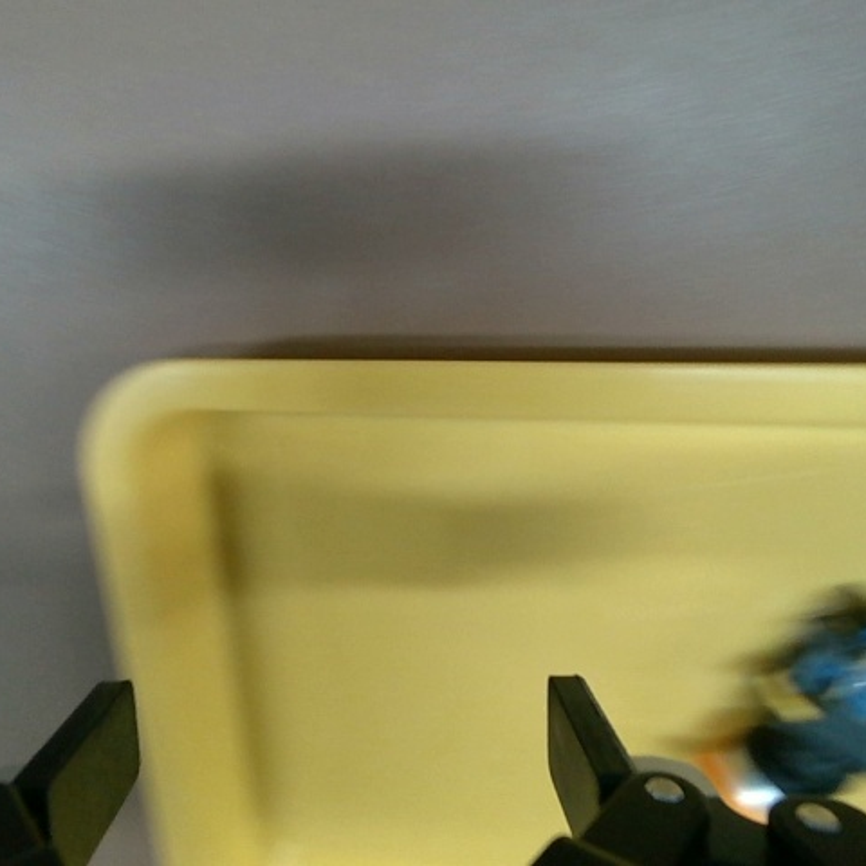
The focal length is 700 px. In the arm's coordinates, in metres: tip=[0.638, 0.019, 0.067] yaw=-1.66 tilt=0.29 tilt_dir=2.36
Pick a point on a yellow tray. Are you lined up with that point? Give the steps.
Yellow tray: at (358, 554)
Spot straight below the gripper: (394, 544)
Gap right in the image ≈ -0.013 m
Gap up in the image ≈ -0.005 m
Image right, in the arm's axes = (cos(yaw), sin(yaw)) = (cos(-1.66), sin(-1.66)) = (-0.089, -0.996)
Image up, in the arm's axes = (-sin(yaw), cos(yaw)) = (0.996, -0.089)
Move = gap right × image right + gap up × image up = -0.013 × (-0.089, -0.996) + (-0.005) × (0.996, -0.089) = (-0.004, 0.013) m
Target = tip + move = (0.638, 0.019) + (-0.004, 0.013) = (0.634, 0.032) m
Distance to move = √((-0.004)² + 0.013²) = 0.014 m
Lined up (within 0.02 m)? 0.014 < 0.02, so yes
